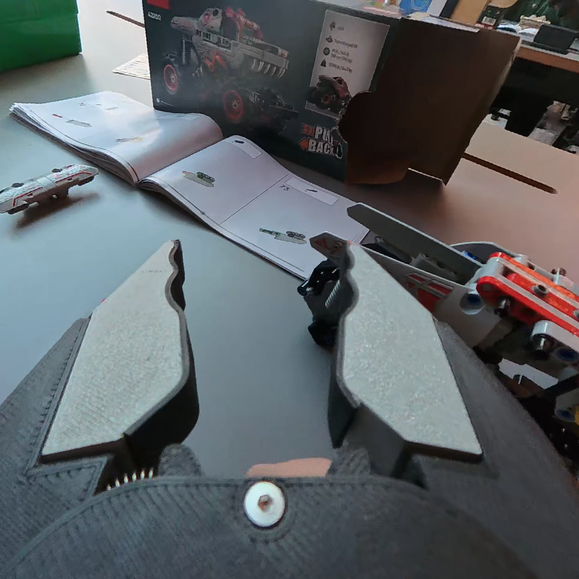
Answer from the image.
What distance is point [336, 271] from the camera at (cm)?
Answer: 18.7
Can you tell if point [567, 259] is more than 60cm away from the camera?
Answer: no
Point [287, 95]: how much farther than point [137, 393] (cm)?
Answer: 25.3
